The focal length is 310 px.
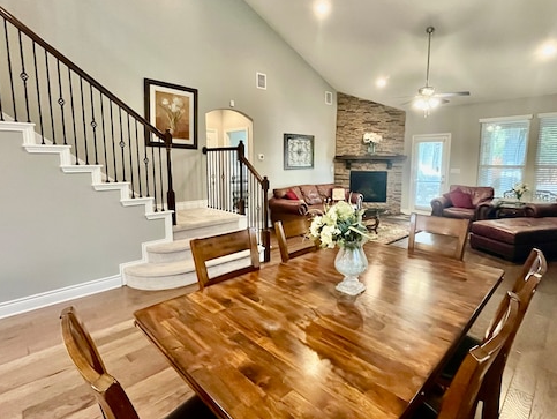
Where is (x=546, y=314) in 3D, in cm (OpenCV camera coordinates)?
(245, 96, 270)

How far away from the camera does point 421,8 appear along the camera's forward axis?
399 cm

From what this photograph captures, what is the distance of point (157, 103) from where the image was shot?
4.54 metres

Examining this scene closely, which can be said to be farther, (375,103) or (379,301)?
(375,103)

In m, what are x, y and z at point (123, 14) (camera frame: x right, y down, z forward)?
(-2.07, -2.64, 4.14)

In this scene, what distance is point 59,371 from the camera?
211 cm

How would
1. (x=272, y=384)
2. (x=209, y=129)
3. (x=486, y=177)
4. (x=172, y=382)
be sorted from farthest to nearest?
(x=209, y=129) > (x=486, y=177) > (x=172, y=382) > (x=272, y=384)

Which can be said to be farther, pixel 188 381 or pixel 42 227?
pixel 42 227

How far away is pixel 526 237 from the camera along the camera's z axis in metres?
3.96

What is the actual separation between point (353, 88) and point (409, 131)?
1.96 meters

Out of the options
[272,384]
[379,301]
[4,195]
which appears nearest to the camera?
[272,384]

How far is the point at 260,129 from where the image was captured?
5.87 metres

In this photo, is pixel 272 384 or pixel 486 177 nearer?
pixel 272 384

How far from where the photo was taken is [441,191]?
7257 millimetres

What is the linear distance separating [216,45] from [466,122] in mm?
5586

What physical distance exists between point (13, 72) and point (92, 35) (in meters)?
1.00

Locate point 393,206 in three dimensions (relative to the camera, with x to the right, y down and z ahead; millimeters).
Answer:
(3068, -104, 7927)

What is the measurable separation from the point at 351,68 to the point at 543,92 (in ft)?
12.1

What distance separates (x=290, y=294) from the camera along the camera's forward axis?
1.44 meters

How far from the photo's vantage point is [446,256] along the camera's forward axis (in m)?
1.98

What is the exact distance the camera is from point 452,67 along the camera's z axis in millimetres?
5224

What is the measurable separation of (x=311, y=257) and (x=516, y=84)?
6.03 m

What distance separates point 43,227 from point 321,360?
119 inches
